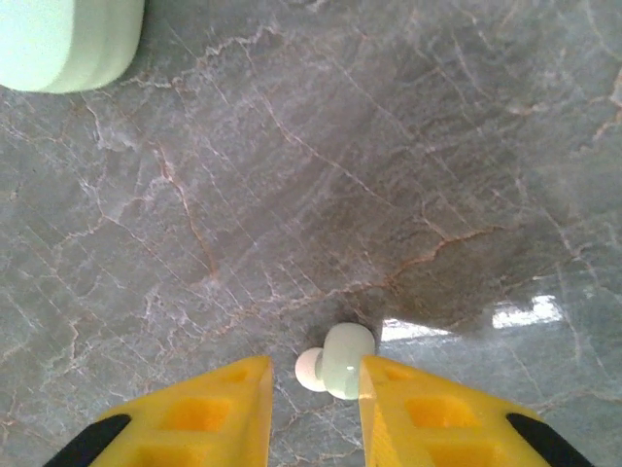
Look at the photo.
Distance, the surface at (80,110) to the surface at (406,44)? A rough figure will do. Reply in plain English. Measured point to point, the surface at (80,110) and the surface at (406,44) are 4 inches apart.
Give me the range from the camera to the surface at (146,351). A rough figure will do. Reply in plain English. The distance from the camera to the surface at (146,351) comes out to 6 inches.
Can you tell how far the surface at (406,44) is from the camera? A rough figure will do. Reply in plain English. The picture puts the surface at (406,44) at a depth of 3 inches.
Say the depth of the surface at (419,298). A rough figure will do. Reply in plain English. The distance between the lens and the surface at (419,298) is 4 inches.
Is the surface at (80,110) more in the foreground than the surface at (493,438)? no
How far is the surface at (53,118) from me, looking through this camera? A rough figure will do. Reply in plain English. The surface at (53,118) is at a depth of 5 inches.
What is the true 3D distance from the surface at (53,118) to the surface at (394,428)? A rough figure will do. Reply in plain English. The distance of the surface at (53,118) from the surface at (394,428) is about 5 inches.
